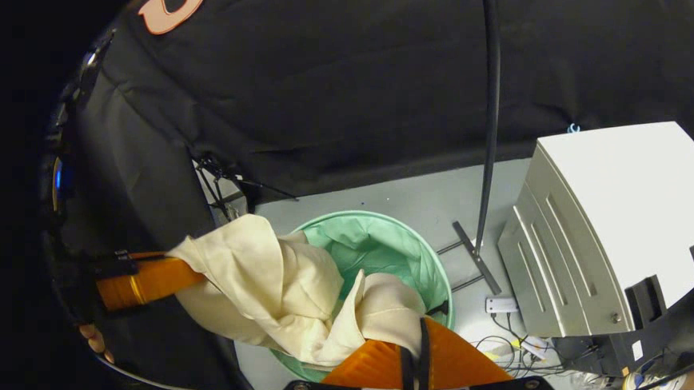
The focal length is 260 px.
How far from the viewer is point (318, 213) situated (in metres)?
1.248

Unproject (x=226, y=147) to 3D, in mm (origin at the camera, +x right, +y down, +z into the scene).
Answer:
(-575, -248, 1084)

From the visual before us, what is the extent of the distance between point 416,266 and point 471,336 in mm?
446

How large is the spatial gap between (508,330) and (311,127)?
3.713ft

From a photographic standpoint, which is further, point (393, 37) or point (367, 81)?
point (367, 81)

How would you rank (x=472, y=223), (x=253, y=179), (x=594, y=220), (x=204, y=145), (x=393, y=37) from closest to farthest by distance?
(x=594, y=220) < (x=393, y=37) < (x=472, y=223) < (x=204, y=145) < (x=253, y=179)

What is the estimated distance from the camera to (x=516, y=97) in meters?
0.780

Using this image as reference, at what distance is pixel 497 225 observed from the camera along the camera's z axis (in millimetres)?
874

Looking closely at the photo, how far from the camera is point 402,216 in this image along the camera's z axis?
41.99 inches

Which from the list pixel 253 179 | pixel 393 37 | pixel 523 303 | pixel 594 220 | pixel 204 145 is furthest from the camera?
pixel 253 179

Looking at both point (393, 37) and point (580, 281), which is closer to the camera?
point (580, 281)

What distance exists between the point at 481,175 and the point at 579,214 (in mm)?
825

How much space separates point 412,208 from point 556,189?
2.458 feet

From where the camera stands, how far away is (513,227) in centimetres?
59.2

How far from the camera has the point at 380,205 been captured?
1.142 meters

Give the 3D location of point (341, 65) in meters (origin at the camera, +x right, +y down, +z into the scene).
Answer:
(-0.044, -0.495, 0.766)

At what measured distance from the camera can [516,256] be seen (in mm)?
594

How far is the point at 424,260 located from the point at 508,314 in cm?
52.4

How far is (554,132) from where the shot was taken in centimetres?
87.4

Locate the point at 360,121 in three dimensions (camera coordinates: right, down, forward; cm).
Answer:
(4.5, -32.4, 96.5)

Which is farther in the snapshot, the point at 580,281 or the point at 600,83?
the point at 600,83

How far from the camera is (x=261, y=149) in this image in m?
1.098

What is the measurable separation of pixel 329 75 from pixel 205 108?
0.545m
